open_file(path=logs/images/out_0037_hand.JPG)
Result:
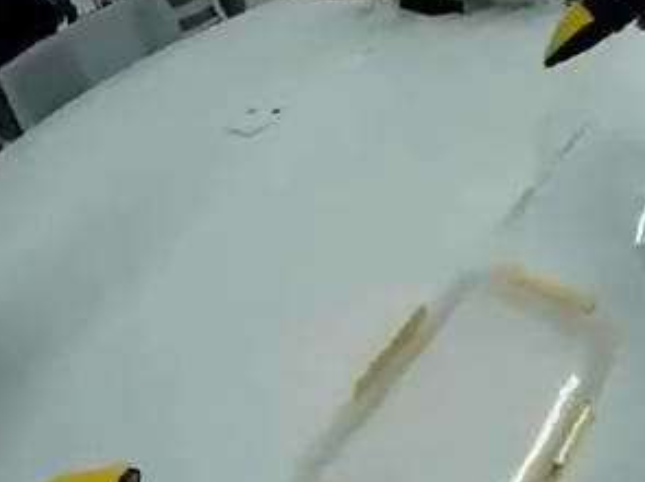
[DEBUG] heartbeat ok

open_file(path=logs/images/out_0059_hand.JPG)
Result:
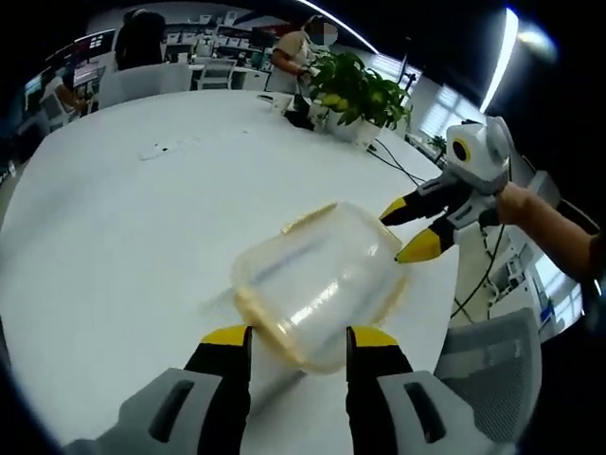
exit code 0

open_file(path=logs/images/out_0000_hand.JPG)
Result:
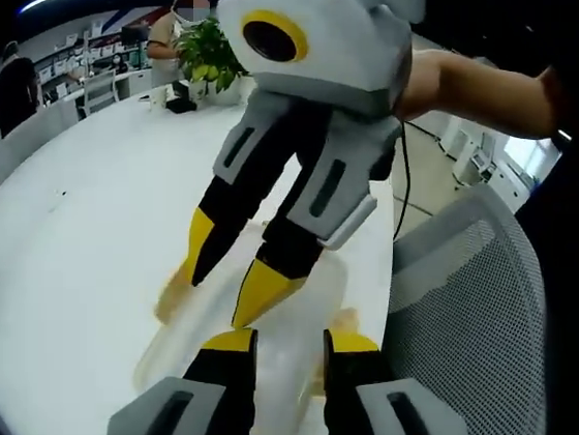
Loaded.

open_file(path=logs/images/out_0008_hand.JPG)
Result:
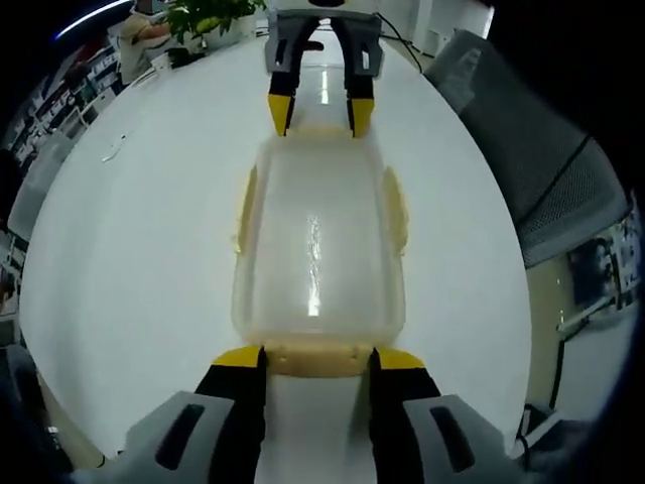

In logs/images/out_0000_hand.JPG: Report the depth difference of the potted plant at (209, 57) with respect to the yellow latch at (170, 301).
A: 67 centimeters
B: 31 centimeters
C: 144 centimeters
B
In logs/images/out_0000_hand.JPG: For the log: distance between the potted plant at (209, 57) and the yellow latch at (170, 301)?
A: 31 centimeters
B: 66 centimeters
B
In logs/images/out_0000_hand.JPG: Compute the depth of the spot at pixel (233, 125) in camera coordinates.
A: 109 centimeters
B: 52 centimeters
B
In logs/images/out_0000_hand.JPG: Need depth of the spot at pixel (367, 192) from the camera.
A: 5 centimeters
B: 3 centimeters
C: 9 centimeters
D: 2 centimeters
C
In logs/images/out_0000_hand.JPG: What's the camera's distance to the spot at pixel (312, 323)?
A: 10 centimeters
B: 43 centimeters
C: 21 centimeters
C
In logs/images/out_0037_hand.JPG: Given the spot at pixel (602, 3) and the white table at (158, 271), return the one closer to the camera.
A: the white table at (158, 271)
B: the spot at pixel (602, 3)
B
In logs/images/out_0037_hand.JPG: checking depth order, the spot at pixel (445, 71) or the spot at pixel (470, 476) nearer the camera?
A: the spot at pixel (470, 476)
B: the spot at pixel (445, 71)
A
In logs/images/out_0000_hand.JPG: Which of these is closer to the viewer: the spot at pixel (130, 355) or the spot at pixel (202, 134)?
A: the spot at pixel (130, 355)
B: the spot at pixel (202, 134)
A
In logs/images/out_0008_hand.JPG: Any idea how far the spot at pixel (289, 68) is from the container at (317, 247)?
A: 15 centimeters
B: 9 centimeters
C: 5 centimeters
A
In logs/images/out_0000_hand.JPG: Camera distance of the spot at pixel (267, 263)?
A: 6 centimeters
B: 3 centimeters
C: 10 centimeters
C
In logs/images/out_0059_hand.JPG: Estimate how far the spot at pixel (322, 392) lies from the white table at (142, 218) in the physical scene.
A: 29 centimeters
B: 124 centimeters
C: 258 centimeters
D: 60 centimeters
A
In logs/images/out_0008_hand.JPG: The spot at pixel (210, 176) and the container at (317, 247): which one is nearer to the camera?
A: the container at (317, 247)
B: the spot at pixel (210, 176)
A
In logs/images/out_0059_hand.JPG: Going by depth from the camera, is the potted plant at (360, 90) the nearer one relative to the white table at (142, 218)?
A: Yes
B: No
B
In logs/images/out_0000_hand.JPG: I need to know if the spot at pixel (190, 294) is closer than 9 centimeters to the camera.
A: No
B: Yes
A
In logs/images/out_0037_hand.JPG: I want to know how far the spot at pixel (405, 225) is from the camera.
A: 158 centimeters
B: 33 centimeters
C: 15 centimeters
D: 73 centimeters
B
